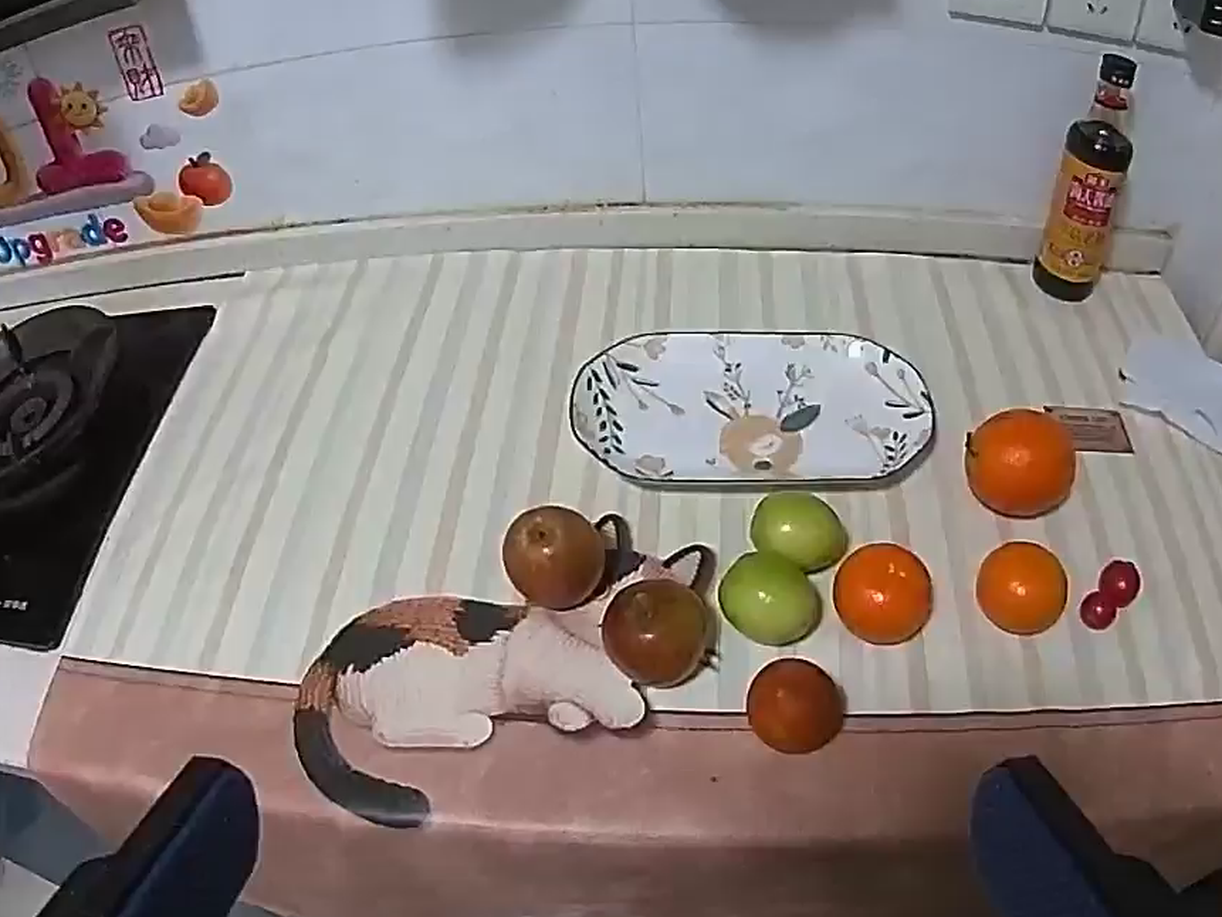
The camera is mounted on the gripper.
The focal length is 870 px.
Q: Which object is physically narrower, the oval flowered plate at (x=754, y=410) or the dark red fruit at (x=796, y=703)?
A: the dark red fruit
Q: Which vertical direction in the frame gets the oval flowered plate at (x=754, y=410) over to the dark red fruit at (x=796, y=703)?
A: down
